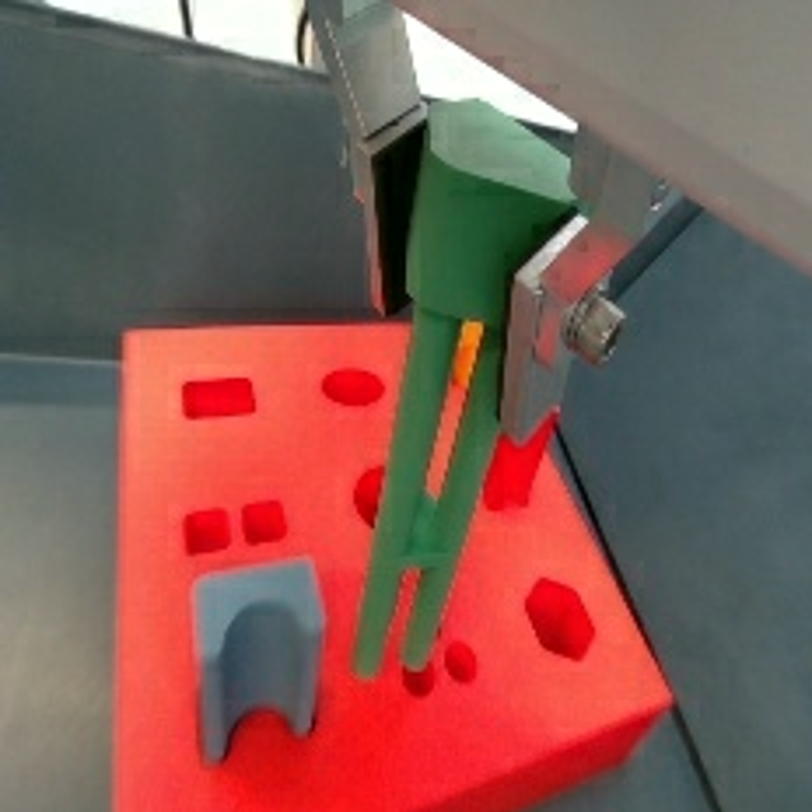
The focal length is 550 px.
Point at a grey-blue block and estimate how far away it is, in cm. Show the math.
Position in the image: (260, 631)
Opposite edges: (200, 664), (319, 657)
Size in pixels = √((319 - 200)² + (664 - 657)²) = 119 px
True size ≈ 3.8 cm
Depth = focal length · true size / size in pixels = 550 · 3.8 / 119 = 17.6 cm
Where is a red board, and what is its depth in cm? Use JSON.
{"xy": [239, 453], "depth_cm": 27.5}
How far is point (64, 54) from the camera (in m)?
0.295
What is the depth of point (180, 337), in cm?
31.3
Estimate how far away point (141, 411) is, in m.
0.274
